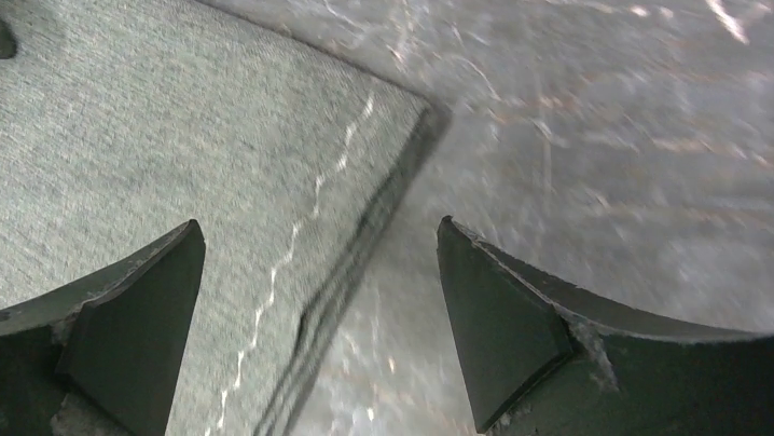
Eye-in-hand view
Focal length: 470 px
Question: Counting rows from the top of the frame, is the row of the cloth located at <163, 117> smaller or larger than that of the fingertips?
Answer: smaller

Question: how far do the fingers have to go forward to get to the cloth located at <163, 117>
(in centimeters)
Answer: 8.2 cm

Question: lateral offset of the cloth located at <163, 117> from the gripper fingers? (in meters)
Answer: left: 0.076 m

